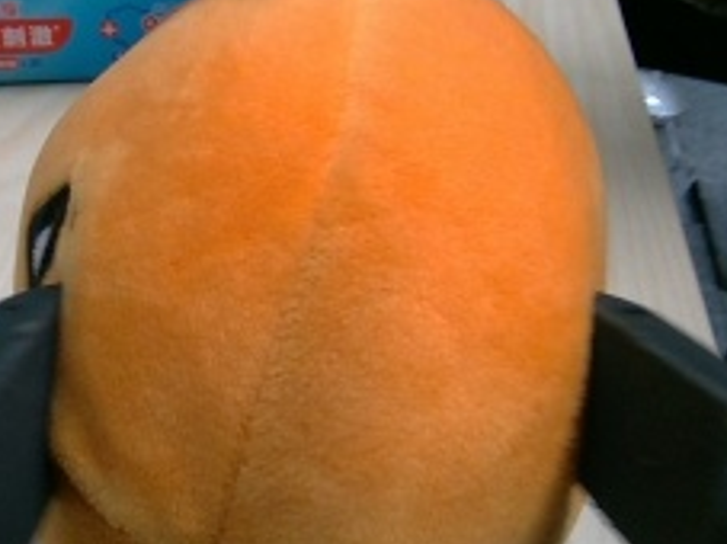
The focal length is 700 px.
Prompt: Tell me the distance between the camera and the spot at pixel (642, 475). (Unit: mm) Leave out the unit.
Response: 79

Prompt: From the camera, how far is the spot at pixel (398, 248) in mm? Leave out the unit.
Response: 73

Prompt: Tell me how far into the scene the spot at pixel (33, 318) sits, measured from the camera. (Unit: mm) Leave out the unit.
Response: 75

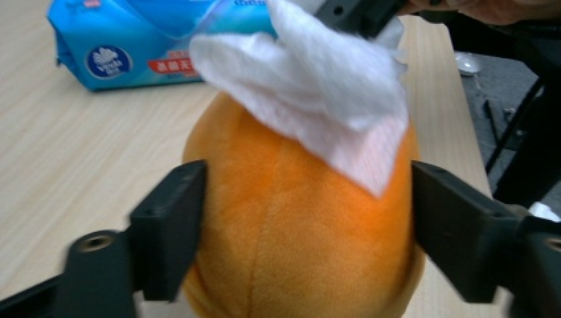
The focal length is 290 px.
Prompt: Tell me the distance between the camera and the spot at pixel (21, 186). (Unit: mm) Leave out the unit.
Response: 201

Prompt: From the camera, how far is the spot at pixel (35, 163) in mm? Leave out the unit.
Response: 213

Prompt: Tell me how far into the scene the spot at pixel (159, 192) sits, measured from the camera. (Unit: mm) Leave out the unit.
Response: 73

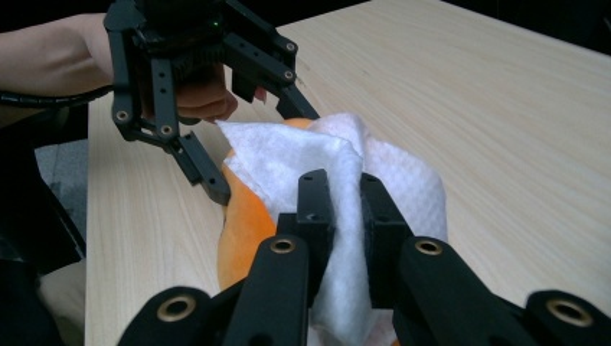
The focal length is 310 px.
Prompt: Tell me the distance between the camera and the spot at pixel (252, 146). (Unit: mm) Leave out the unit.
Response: 139

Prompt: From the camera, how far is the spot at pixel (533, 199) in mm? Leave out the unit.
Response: 245

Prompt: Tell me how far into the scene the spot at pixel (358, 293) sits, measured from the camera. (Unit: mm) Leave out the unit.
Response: 74

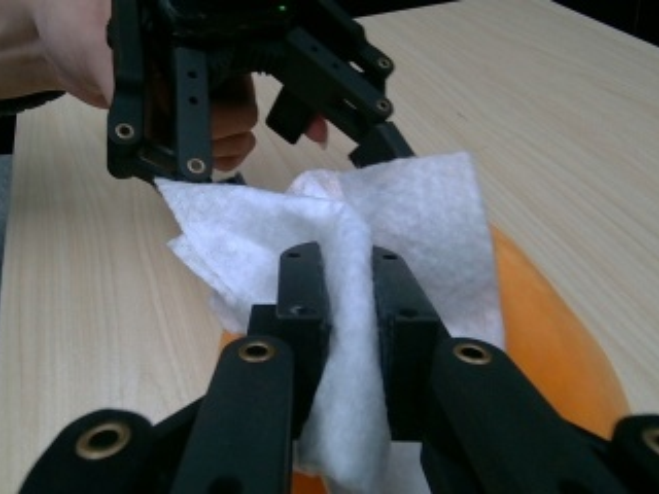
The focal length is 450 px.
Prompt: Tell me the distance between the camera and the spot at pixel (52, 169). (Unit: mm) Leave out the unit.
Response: 311

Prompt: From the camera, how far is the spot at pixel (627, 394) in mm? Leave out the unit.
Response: 212

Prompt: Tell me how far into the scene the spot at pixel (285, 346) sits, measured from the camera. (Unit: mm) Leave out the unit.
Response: 69

